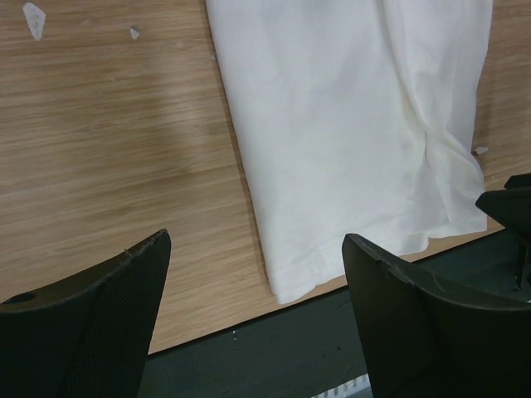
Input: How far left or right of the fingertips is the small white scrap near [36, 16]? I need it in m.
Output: 0.112m left
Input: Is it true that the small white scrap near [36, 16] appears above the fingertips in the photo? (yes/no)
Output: yes
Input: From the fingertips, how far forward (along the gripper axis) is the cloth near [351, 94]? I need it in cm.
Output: 12.9cm
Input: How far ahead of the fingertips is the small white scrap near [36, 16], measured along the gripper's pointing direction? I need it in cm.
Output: 9.5cm
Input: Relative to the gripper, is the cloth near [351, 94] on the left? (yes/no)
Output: no
